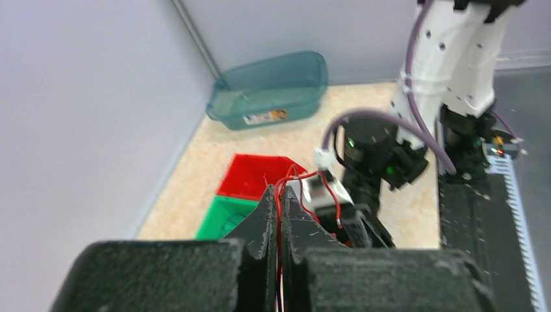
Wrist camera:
The depth of the surface at (94, 167) is 664 millimeters.
The actual distance between the surface at (304, 82) and the surface at (84, 106) is close to 611 millimeters.
A string stretched from the surface at (66, 158) to the surface at (483, 23) would measure 785 millimeters.
Looking at the surface at (82, 28) and the surface at (362, 175), what sits nearer the lens is the surface at (362, 175).
The camera is separated from the surface at (66, 158) by 608 millimeters.
From the viewpoint of this photo, the surface at (84, 106) is 638 millimeters away.
